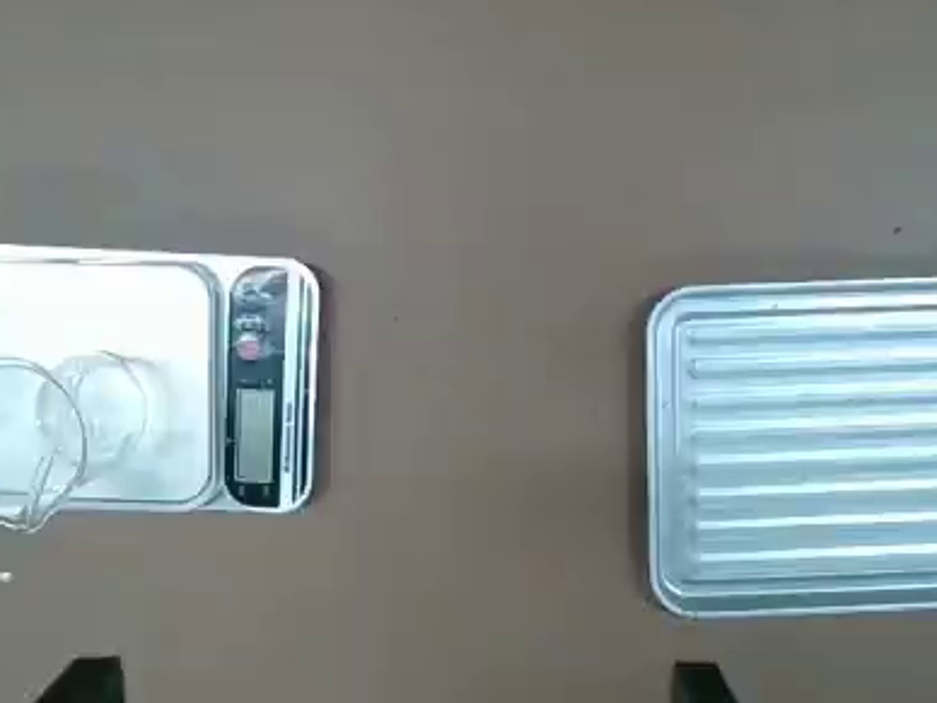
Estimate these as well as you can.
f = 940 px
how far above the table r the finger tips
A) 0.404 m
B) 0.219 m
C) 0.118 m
A) 0.404 m
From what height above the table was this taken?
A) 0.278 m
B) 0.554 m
B) 0.554 m
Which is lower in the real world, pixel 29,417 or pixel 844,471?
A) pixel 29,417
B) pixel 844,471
B) pixel 844,471
